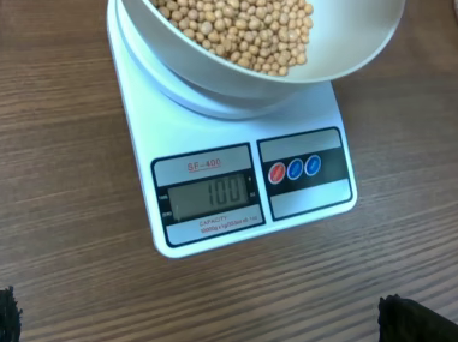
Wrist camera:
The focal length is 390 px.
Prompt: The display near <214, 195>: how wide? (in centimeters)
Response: 2.0 centimeters

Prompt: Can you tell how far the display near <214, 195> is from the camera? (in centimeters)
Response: 25.0 centimeters

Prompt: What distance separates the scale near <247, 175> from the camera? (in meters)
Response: 0.257 meters

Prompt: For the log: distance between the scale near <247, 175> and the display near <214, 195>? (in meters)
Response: 0.026 meters

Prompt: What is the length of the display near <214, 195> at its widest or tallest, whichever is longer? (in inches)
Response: 2.0 inches

